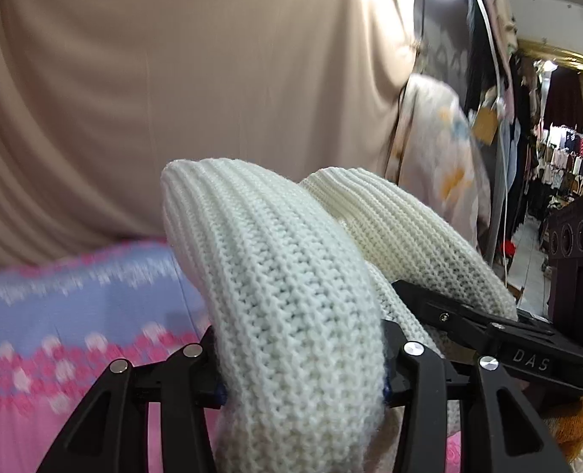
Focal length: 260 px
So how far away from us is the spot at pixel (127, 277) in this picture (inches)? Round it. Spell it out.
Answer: Seventeen inches
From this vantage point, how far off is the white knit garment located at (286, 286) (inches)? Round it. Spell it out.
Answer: Three inches
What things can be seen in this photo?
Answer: Black gripper, white knit garment, patterned fabric, beige upholstery, hanging clothes
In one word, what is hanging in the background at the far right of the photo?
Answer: Clothes
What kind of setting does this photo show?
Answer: It shows an indoor space with a fabric-covered surface in front and clothes hanging in the background.
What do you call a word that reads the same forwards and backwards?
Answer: A palindrome
